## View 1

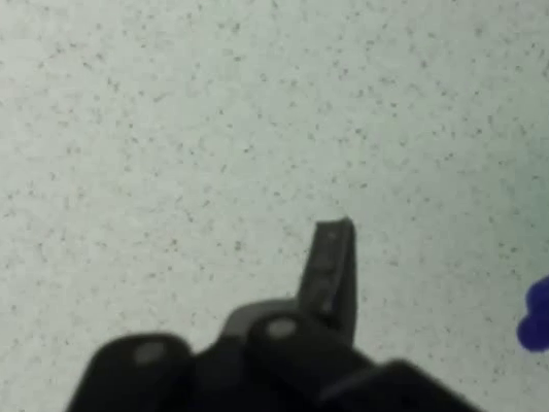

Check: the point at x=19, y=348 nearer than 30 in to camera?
yes
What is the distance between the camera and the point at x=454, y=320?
roughly 10.9 in
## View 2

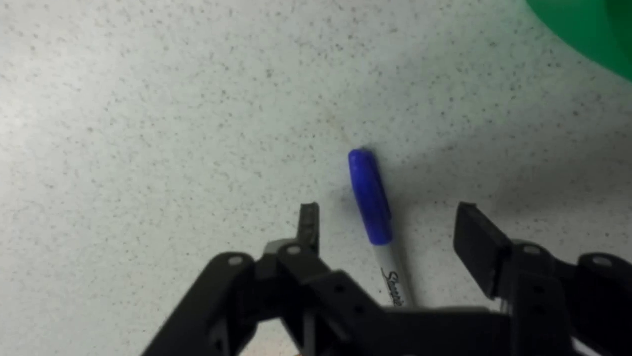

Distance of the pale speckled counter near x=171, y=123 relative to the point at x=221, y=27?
roughly 2.2 in
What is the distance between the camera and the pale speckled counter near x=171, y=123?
roughly 7.3 in
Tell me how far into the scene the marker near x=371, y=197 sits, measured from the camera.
roughly 7.1 in
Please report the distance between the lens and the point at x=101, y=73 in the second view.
roughly 7.1 in
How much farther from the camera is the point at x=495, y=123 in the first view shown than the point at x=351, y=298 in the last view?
6.2 in
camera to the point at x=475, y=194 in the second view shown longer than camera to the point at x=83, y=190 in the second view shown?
no
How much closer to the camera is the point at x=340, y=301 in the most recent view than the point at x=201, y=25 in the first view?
6.8 in
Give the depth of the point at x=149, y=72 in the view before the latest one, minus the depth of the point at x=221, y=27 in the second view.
4.4 in
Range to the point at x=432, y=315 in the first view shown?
roughly 10.9 in
